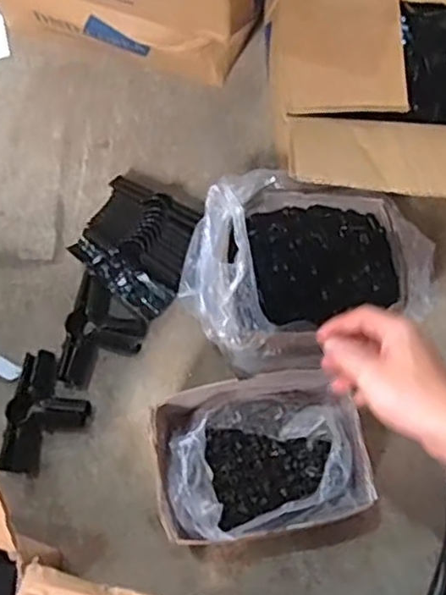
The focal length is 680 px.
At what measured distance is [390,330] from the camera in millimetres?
515

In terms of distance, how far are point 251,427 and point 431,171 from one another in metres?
0.319

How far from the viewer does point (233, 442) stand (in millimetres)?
745

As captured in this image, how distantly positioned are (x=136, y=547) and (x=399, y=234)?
0.450m

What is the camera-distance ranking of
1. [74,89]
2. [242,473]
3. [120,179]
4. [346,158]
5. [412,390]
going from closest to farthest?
[412,390], [346,158], [242,473], [120,179], [74,89]

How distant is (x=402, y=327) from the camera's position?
0.510 metres

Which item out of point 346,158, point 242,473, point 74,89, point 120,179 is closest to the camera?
point 346,158

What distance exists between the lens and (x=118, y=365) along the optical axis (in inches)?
31.45

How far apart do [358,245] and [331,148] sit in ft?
0.510

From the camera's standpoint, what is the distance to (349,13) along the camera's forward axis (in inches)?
30.57

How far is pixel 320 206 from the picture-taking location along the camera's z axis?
788 millimetres

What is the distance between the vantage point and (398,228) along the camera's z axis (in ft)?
2.483

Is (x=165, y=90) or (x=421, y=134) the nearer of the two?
(x=421, y=134)

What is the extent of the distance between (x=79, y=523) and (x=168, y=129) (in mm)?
493

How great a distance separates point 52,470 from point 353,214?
0.445 m

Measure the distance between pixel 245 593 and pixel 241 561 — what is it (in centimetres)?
3.3

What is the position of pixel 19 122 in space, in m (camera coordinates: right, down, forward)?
(-0.257, -0.222, 0.901)

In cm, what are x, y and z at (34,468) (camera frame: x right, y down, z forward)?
(-20.7, 18.9, 76.6)

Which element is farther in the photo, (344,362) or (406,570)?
(406,570)

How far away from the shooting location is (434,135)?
674mm

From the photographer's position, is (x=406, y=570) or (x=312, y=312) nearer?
(x=406, y=570)

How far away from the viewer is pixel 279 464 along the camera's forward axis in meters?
0.732

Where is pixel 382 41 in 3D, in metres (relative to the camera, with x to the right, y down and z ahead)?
(0.181, -0.288, 0.765)
